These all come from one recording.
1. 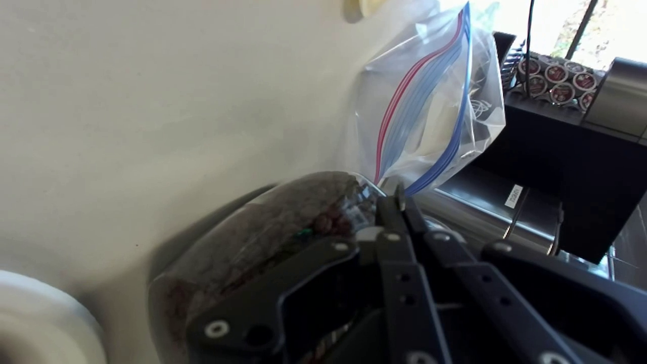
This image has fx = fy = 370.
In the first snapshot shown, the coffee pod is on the right.
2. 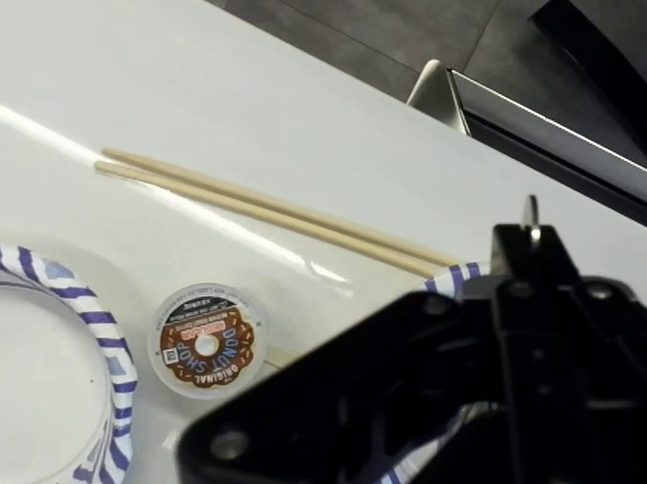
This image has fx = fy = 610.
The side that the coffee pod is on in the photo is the left.
